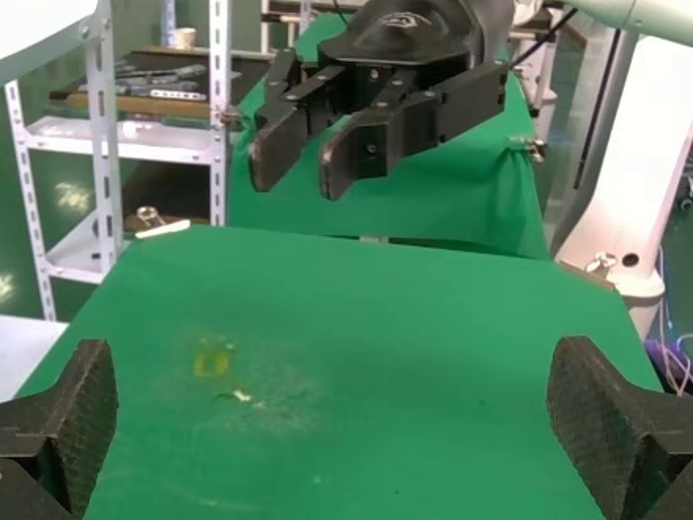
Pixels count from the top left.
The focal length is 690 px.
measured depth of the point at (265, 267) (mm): 804
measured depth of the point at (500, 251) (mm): 1376
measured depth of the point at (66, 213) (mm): 2630
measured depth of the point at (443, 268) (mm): 837
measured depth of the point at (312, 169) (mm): 1354
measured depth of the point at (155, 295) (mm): 737
